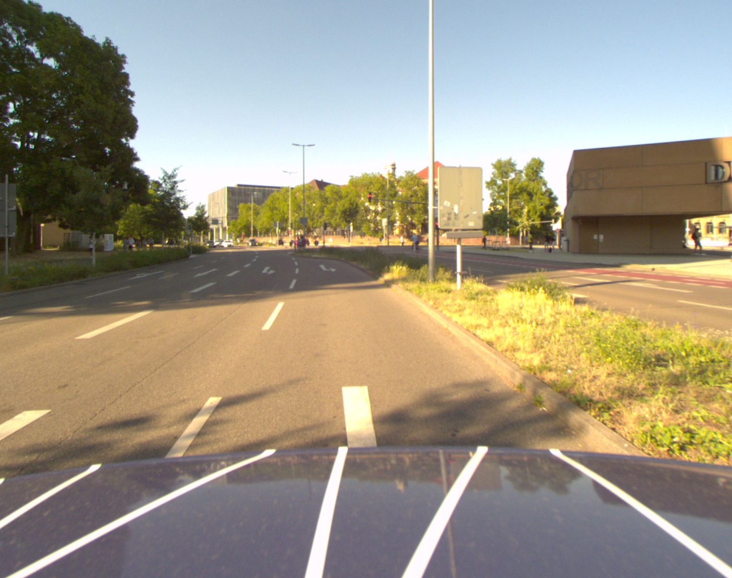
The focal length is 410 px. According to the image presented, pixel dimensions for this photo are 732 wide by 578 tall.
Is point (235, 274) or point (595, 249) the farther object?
point (595, 249)

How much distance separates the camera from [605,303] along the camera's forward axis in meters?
10.8

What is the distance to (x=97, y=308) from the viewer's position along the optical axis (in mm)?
10831

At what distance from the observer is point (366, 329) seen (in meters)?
7.64

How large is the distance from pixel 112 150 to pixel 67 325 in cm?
2375

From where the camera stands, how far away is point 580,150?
29.1 meters

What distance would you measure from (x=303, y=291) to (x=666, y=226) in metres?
30.3

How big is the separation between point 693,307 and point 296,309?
30.3 ft

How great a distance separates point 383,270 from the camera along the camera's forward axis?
1616 centimetres

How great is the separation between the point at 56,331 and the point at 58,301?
5.19 meters

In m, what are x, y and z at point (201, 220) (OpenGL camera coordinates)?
(-20.18, 8.38, -48.31)

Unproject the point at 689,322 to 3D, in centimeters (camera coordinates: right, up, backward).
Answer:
(626, -61, -853)

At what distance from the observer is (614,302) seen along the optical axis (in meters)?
11.0

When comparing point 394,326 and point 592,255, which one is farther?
point 592,255

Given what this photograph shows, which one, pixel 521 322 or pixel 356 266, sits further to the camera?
pixel 356 266

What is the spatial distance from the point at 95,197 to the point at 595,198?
3077 centimetres

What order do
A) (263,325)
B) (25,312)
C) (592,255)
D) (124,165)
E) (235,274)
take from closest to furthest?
(263,325) < (25,312) < (235,274) < (124,165) < (592,255)

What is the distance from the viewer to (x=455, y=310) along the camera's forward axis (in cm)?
852

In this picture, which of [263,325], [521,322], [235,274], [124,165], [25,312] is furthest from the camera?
[124,165]

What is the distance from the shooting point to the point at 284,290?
527 inches

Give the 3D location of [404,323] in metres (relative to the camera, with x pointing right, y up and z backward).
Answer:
(0.71, -0.63, -8.14)

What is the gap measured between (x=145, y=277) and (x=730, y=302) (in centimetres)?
2157

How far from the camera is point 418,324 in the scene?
7892mm
